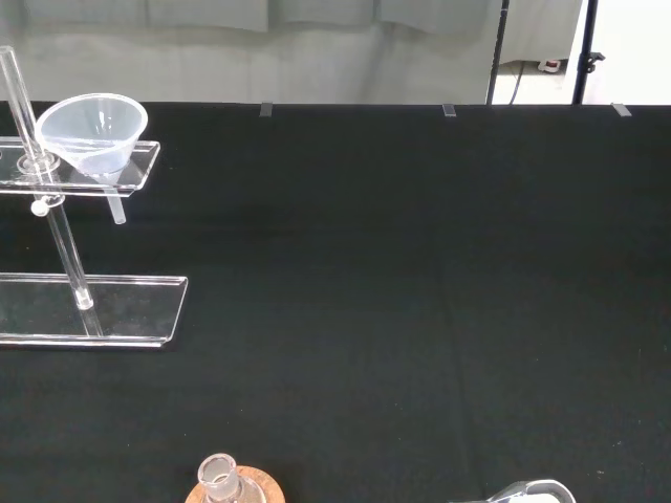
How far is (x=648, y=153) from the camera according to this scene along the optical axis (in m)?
0.959

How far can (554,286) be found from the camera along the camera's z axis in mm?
731

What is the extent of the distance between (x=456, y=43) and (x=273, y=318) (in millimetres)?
922

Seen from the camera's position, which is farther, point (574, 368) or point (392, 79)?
point (392, 79)

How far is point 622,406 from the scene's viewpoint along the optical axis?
0.607m

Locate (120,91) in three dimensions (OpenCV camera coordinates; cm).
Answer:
(-47.4, -35.1, 140.4)

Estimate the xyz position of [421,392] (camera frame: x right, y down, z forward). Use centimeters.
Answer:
(8.0, 13.4, 61.2)

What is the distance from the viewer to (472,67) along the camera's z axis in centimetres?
141.1

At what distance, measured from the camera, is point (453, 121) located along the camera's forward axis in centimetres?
102.3

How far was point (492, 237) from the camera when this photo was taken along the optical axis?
79.7 centimetres

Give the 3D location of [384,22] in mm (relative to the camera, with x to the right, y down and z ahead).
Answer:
(95, -479, 1339)

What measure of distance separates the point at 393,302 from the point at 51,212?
35.5 cm

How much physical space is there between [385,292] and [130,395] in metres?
0.286

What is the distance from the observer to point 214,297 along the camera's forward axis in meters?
0.704

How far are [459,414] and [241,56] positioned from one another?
3.298ft

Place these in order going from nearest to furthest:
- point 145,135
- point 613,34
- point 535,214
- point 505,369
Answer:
point 505,369, point 535,214, point 145,135, point 613,34

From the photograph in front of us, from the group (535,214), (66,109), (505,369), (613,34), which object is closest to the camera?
(66,109)

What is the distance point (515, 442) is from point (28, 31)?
1.233 m

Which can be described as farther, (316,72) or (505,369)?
(316,72)

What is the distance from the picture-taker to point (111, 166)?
1.774ft

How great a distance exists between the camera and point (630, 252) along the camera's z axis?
30.78 inches

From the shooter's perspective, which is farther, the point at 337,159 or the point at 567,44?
the point at 567,44

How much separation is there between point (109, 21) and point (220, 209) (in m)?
0.686
